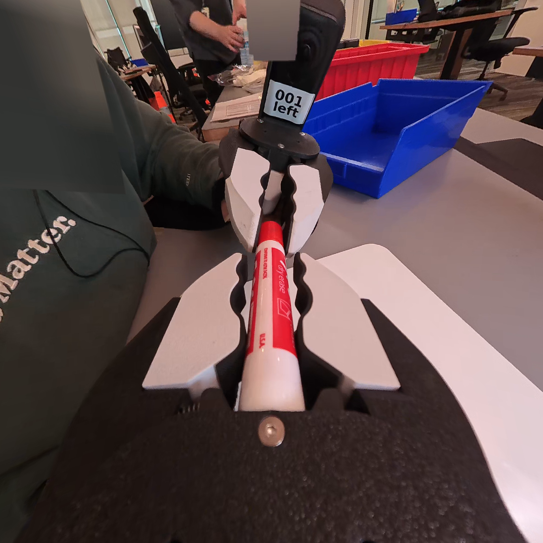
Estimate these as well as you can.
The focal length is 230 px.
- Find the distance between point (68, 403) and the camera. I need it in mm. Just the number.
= 176
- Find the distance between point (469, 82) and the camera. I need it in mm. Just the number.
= 402
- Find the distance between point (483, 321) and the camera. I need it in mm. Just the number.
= 207
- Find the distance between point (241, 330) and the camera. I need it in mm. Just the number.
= 79
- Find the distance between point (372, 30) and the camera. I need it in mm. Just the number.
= 4115
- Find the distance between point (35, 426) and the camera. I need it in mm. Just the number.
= 155
